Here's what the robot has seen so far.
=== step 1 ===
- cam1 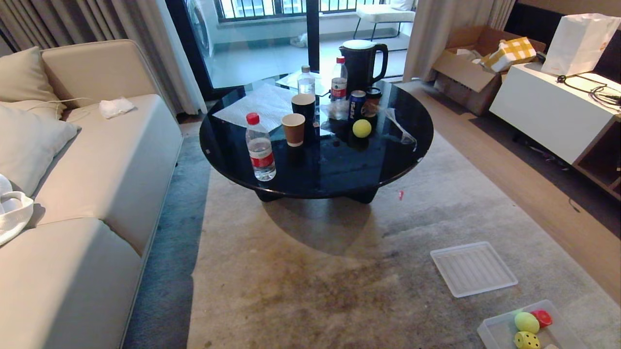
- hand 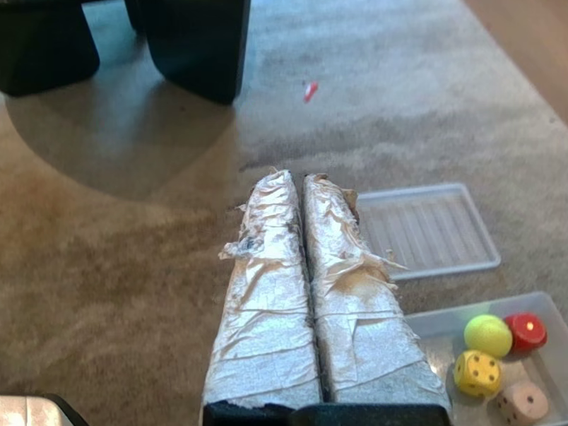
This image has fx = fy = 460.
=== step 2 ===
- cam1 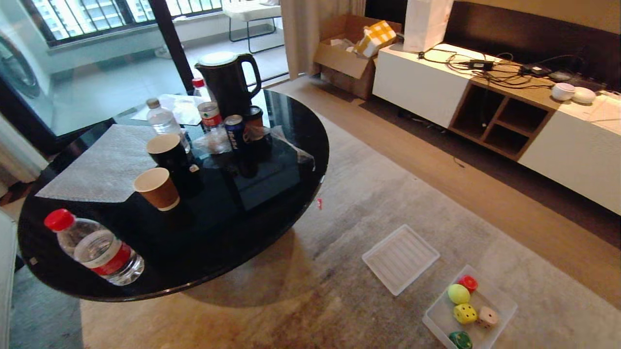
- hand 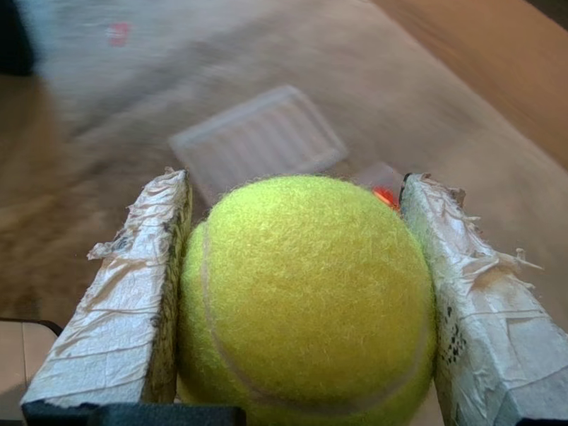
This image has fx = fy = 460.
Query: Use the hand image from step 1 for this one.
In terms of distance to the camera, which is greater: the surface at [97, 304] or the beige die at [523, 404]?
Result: The surface at [97, 304]
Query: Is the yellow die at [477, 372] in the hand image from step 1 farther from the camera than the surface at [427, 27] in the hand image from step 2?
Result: No
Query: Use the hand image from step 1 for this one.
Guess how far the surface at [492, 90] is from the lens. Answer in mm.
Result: 1095 millimetres
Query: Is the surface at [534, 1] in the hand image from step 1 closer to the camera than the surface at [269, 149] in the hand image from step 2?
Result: No
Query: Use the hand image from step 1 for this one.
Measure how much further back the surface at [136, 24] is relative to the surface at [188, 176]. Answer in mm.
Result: 276 millimetres
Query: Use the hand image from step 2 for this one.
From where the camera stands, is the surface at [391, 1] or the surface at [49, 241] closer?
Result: The surface at [49, 241]
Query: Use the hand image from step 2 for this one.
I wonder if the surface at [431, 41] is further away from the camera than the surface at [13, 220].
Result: Yes
